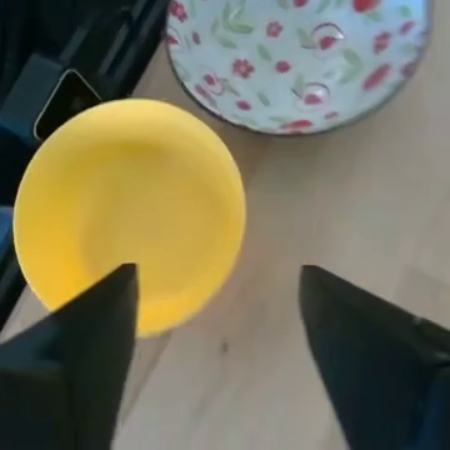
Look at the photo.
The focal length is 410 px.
How do I get my jaws over to the floral bowl @ 300,56? Need all three directions. [cm] Answer: 6.1 centimetres right, 6.5 centimetres up and 16.9 centimetres forward to get there.
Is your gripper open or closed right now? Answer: It is open.
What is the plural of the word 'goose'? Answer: Geese.
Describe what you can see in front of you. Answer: A plain yellow bowl and a whitish dish with a floral pattern sit on a light wooden surface. Some dark equipment is visible at the upper left, and my two dark gripper fingers reach in from the bottom.
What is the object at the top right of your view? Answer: It is a whitish bowl or dish with a red and green floral pattern.
